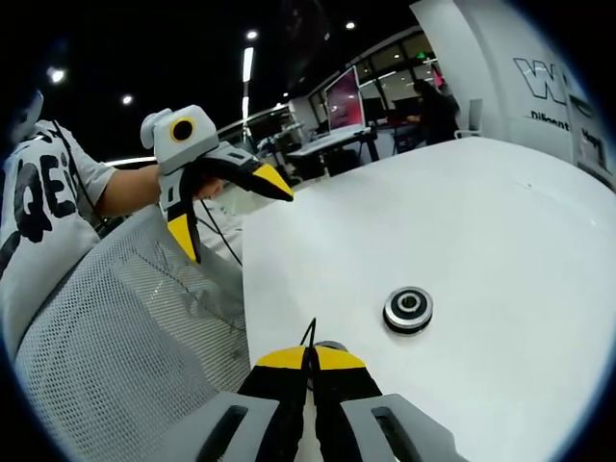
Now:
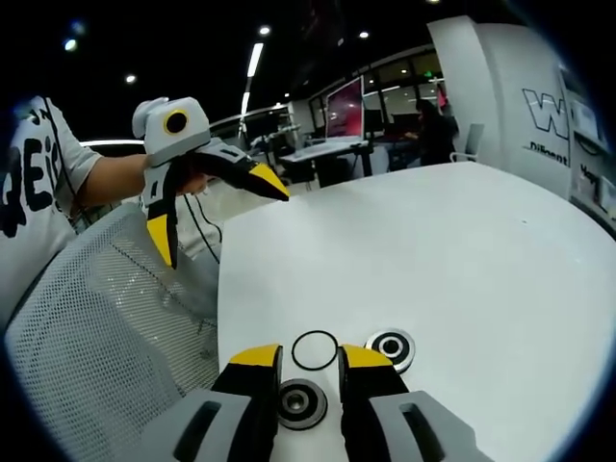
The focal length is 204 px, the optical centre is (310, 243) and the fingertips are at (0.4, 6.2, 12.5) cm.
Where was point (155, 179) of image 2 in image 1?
[170, 185]
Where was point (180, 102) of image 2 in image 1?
[184, 110]
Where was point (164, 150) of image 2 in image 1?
[174, 158]
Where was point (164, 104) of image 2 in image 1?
[168, 115]
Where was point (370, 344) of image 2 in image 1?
[388, 304]
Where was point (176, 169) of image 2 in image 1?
[189, 174]
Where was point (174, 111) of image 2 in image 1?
[179, 119]
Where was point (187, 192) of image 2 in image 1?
[203, 197]
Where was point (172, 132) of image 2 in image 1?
[180, 140]
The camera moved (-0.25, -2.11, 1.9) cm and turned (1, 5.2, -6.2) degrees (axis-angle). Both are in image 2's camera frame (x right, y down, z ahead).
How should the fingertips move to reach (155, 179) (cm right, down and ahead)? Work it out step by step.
In image 1: (170, 185)
Lens distortion: too large to triangulate
Depth ≈ 15.8 cm
Right of the camera ≈ -16.0 cm
Down from the camera ≈ -6.7 cm
From the fingertips = (right, down, depth) − fingertips = (-16.0, -6.7, 15.8) − (0.4, 6.2, 12.5) = (-16.4, -12.9, 3.3) cm
Would the fingertips close on that exact spot? no
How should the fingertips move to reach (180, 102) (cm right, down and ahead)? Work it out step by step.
In image 1: (184, 110)
Lens distortion: too large to triangulate
Depth ≈ 14.4 cm
Right of the camera ≈ -13.9 cm
Down from the camera ≈ -15.1 cm
From the fingertips = (right, down, depth) − fingertips = (-13.9, -15.1, 14.4) − (0.4, 6.2, 12.5) = (-14.3, -21.3, 1.9) cm
Would the fingertips close on that exact spot? no
